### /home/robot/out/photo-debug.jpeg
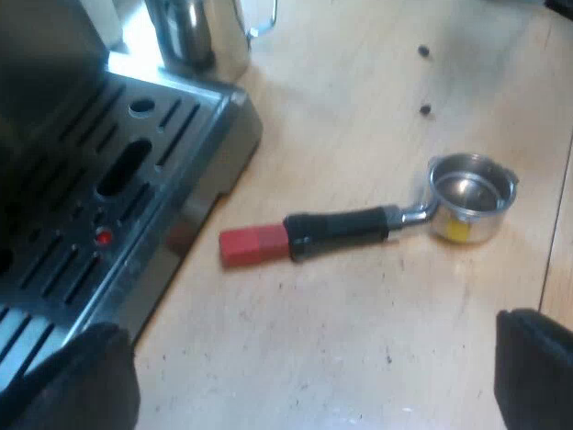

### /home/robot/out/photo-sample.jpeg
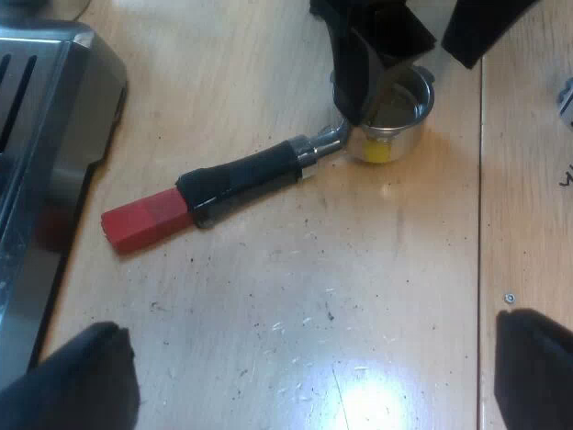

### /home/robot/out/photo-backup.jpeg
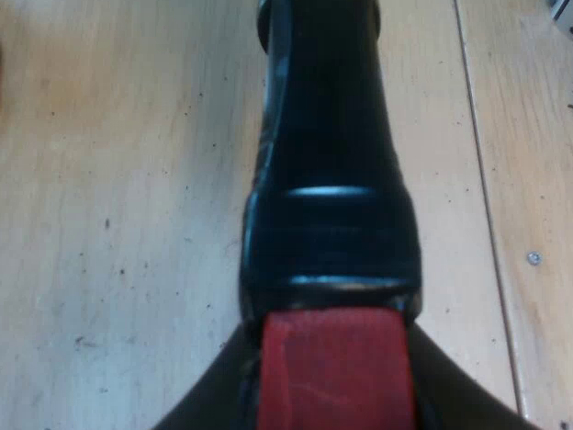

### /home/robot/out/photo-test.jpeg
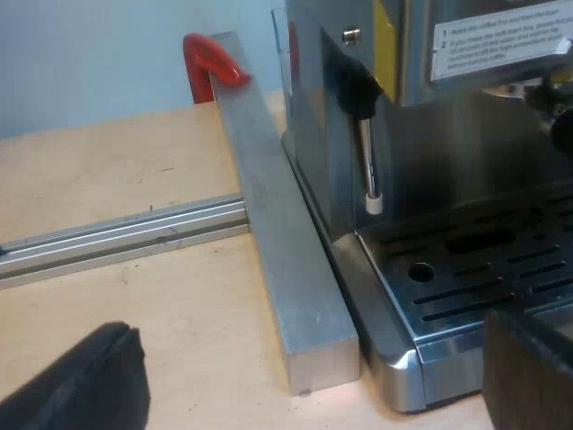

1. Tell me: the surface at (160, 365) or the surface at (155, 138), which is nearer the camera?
surface at (160, 365)
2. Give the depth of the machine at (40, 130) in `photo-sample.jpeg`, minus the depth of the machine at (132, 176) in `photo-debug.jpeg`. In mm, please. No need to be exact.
-72
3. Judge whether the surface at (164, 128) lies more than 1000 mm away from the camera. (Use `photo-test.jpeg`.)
No
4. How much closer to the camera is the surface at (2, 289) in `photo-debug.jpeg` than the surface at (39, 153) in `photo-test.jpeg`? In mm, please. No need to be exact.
357
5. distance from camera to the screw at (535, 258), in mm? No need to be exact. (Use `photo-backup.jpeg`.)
249
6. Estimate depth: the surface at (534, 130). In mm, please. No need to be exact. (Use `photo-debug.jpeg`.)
463
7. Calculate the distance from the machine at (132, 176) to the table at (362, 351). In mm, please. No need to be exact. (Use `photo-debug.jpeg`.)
193
